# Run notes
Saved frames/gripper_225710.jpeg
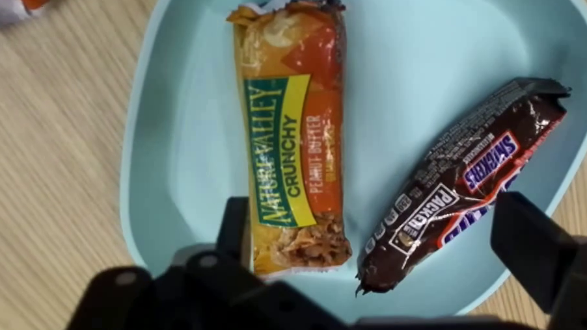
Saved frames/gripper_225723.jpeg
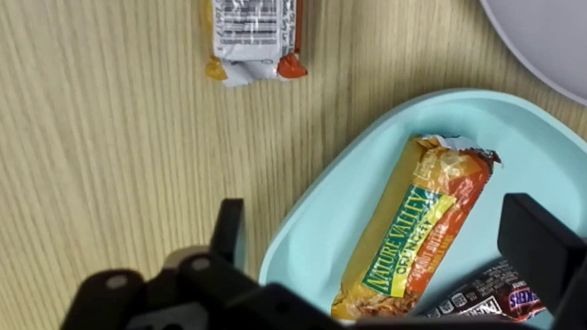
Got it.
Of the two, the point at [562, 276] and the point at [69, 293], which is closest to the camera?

point at [562, 276]

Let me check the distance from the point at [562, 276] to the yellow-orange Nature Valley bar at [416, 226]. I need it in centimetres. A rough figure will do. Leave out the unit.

12

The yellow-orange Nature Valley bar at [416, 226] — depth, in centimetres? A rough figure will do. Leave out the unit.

24

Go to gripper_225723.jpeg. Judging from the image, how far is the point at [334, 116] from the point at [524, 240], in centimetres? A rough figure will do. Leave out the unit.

12

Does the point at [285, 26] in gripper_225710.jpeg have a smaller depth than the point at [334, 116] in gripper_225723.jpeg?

Yes.

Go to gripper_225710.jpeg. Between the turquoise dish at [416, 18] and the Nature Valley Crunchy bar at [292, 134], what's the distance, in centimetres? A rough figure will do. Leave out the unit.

7

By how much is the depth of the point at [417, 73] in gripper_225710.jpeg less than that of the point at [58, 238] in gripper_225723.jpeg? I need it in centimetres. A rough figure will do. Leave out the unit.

6

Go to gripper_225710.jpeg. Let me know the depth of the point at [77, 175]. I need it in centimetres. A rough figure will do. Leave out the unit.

22

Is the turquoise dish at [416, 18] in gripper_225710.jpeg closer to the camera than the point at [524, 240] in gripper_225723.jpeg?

No.

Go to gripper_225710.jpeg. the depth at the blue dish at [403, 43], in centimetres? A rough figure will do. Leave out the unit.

20

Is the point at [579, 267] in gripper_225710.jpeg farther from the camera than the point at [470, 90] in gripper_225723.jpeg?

No.

